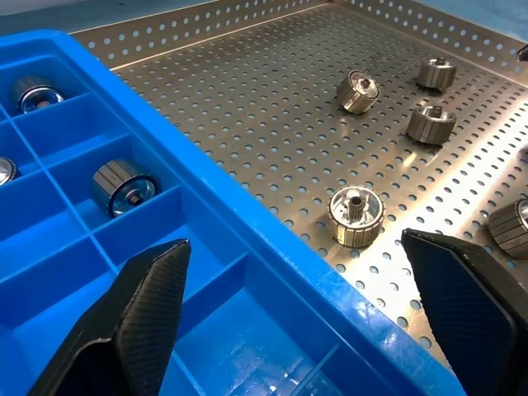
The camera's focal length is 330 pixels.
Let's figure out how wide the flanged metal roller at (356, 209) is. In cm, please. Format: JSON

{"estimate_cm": 3.4}

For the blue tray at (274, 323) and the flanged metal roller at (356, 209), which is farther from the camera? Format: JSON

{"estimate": "flanged metal roller"}

